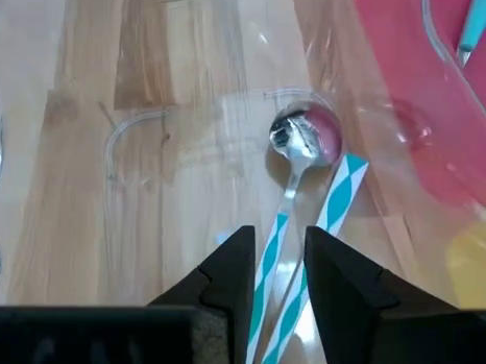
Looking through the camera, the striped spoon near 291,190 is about 19.4 centimetres away.
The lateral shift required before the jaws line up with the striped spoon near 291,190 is 1.4 centimetres right.
